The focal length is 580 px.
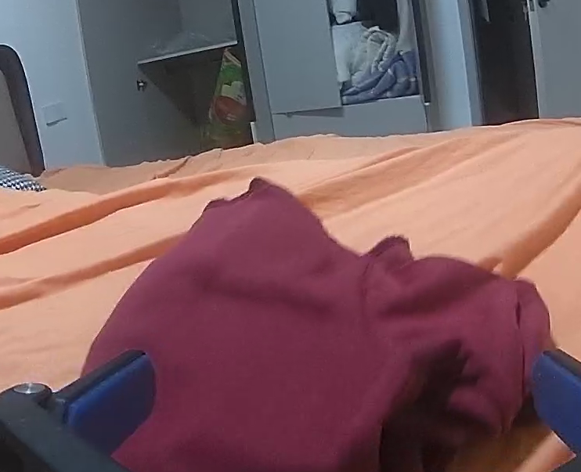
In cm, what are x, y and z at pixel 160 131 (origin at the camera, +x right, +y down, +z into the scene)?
(-85.0, -67.1, 368.9)

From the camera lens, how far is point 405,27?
2.897m

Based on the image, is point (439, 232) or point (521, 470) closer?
point (521, 470)

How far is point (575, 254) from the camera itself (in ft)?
1.436

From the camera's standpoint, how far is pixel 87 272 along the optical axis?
601 mm

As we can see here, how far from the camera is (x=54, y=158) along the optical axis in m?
2.845

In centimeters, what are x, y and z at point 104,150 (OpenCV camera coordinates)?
(-106.5, -47.6, 319.7)

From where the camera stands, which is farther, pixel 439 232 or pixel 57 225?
pixel 57 225

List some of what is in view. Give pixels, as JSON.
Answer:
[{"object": "maroon garment", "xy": [322, 340]}]

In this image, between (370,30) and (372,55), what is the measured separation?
0.473 feet

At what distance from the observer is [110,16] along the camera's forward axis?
3233 millimetres

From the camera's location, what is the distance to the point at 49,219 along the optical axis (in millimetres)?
798

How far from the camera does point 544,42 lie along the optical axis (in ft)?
7.015

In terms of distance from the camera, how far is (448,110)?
2926 millimetres

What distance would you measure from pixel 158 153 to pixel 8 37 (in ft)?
4.354

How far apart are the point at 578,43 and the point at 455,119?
814mm

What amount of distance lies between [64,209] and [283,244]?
23.74 inches
